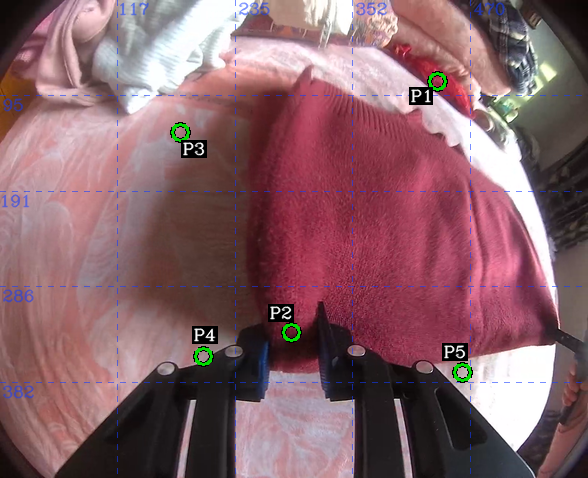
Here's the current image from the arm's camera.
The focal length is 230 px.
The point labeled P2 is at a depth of 10.7 centimetres.
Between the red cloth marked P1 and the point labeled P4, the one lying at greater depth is the red cloth marked P1.
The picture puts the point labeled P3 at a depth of 18.0 centimetres.
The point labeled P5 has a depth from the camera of 15.9 centimetres.
